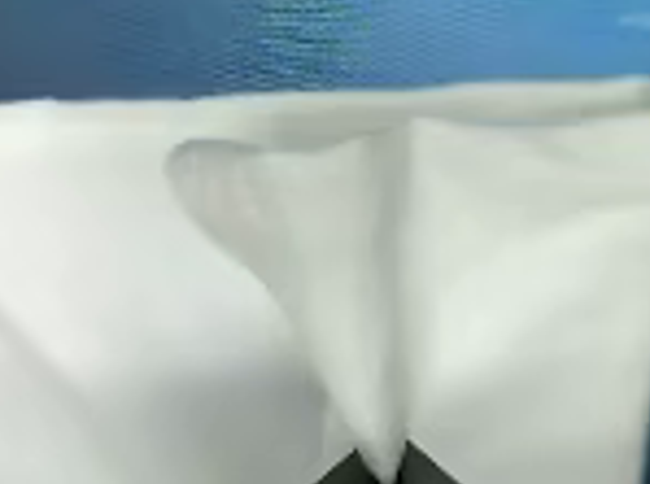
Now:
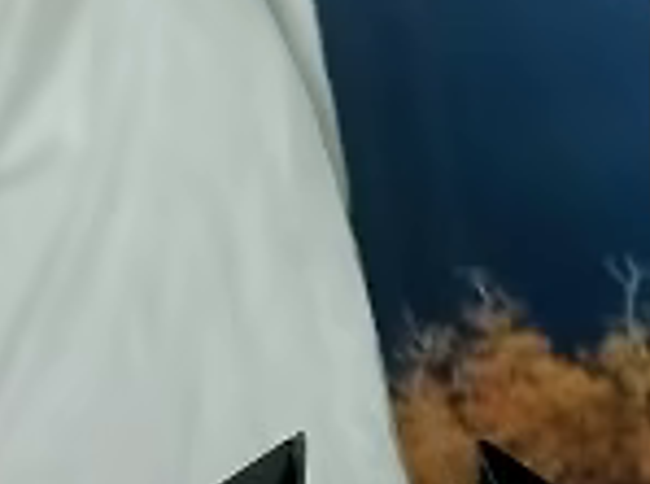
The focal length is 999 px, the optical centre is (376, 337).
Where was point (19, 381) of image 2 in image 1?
out of view
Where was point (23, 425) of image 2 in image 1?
out of view
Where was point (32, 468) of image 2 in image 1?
out of view
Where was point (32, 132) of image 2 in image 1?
out of view
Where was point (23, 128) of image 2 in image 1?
out of view
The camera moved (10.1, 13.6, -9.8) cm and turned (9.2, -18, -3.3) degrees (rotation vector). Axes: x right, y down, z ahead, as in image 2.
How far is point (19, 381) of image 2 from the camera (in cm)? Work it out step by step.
In image 1: out of view, so can't triangulate
Depth by eye: about 43.8 cm
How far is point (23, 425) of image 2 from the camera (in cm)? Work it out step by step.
In image 1: out of view, so can't triangulate
Depth by eye: about 44.5 cm
